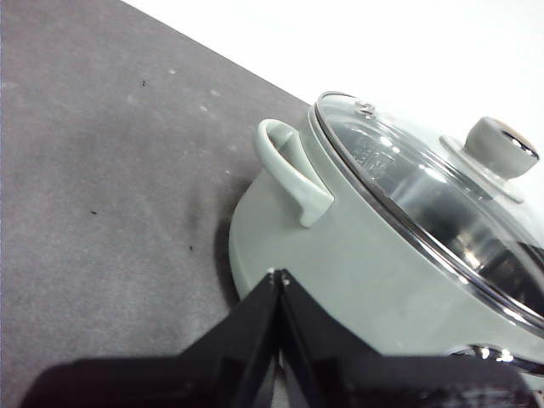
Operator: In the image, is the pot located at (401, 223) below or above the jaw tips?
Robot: Above.
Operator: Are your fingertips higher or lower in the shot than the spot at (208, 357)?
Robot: Higher.
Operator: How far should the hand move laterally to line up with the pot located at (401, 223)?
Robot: Right by 5.9 centimetres.
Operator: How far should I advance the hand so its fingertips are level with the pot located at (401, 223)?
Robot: About 5.7 centimetres.
